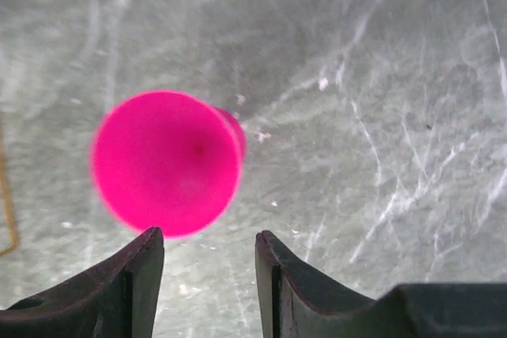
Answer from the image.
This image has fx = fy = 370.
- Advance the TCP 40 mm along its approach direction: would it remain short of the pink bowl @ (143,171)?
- Yes
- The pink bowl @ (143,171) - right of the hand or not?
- No
